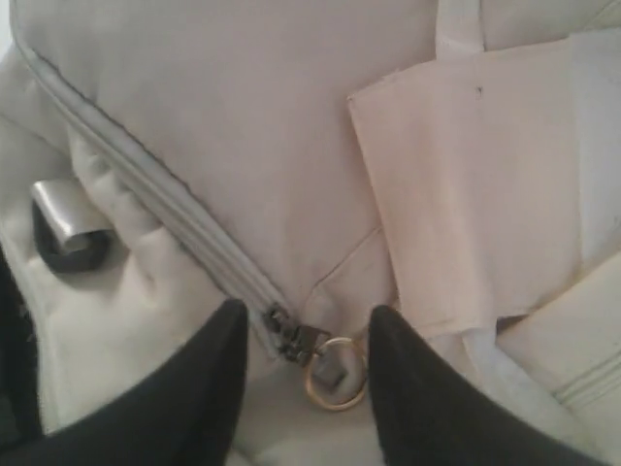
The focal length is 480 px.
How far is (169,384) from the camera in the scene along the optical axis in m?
0.078

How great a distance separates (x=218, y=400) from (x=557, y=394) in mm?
151

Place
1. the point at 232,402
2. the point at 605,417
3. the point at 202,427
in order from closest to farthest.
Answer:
the point at 202,427
the point at 232,402
the point at 605,417

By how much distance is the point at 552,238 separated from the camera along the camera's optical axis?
19.3 centimetres

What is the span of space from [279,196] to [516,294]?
0.342ft

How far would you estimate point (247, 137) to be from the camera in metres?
0.192

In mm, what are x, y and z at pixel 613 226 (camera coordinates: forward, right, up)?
(189, 119, -5)

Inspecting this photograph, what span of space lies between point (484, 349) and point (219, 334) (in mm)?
132

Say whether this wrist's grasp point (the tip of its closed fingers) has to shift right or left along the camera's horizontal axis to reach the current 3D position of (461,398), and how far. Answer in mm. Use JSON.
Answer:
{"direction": "right", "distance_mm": 25}

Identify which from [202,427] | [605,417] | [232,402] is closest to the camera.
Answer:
[202,427]

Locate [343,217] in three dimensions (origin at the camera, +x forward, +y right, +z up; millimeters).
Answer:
(211, 15, -2)

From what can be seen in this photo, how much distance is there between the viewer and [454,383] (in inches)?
3.29

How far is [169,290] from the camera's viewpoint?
19.1 centimetres

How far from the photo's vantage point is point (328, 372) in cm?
20.8

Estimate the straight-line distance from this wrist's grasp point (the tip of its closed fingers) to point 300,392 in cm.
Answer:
10.3

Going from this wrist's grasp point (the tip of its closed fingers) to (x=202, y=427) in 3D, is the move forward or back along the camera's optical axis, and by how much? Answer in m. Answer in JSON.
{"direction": "back", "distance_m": 0.044}

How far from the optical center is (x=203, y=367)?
84mm

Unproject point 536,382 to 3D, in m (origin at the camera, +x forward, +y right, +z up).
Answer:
(0.189, 0.089, -0.066)

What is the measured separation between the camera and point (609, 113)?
0.633ft

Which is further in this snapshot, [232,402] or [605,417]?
[605,417]

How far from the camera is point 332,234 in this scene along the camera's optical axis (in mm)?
210

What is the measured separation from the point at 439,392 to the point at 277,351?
13.2cm

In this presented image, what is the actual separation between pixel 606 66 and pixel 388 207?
4.07 inches

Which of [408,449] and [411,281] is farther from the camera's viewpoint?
[411,281]

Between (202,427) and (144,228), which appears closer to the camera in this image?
(202,427)

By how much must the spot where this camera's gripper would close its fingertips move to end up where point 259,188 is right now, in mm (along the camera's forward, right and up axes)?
(75, -20, 42)
